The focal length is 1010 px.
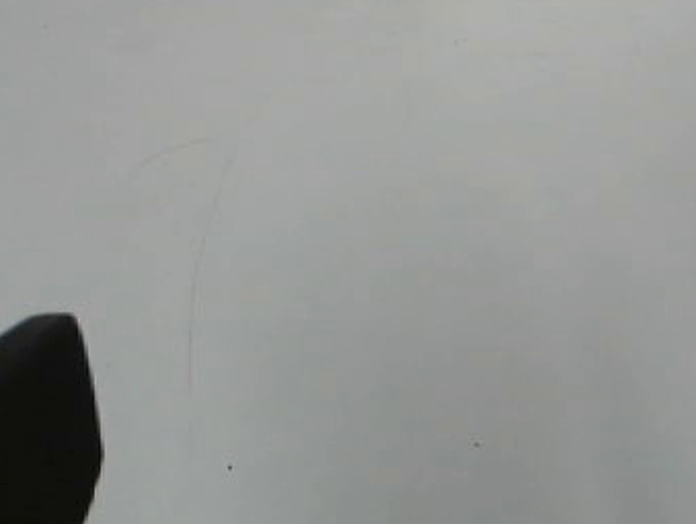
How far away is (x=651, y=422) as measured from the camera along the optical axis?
1.292 feet

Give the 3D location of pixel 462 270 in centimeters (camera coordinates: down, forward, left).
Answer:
(0.4, 43.6, -4.9)

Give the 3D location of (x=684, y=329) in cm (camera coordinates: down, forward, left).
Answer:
(2.9, 41.5, -13.9)

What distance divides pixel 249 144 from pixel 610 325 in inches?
7.30

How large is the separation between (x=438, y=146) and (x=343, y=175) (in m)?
0.05

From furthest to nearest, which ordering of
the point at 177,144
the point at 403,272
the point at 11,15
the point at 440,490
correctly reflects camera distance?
the point at 11,15, the point at 177,144, the point at 403,272, the point at 440,490

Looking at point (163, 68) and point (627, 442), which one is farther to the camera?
point (163, 68)

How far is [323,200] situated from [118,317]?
0.324ft

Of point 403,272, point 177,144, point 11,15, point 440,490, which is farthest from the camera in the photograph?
point 11,15

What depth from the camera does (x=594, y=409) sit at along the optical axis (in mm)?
398

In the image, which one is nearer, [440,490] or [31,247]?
[440,490]

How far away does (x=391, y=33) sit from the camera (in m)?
0.52

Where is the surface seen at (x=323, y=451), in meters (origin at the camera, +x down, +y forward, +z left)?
(0.070, 0.395, 0.008)

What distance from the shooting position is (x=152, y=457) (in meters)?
0.40

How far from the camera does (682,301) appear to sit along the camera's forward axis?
0.42 metres

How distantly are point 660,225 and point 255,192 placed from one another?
18.3 cm

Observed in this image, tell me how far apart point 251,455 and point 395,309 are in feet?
0.27

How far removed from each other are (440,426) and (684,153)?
181 mm

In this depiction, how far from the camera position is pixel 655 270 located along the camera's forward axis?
0.43 m

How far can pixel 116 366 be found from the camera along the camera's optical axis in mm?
419

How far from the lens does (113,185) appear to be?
0.47 m

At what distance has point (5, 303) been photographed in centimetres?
43.7

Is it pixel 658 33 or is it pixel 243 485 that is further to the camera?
pixel 658 33
